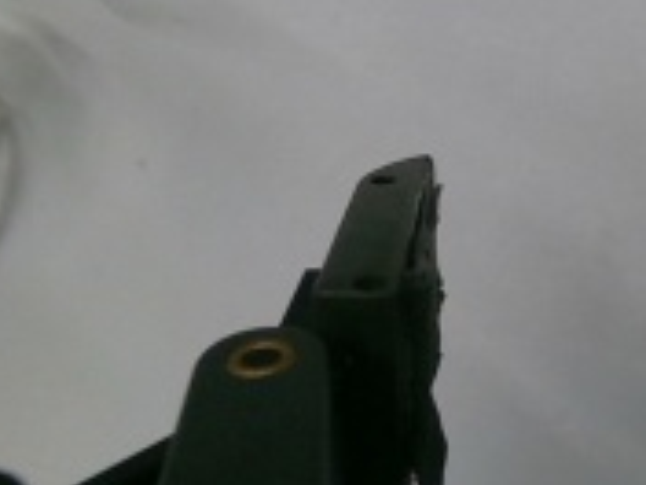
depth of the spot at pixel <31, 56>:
23.6 cm
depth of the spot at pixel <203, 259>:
19.1 cm
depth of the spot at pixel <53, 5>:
24.3 cm
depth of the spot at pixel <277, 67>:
20.8 cm
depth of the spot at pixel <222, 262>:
18.9 cm
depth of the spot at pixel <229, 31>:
21.8 cm
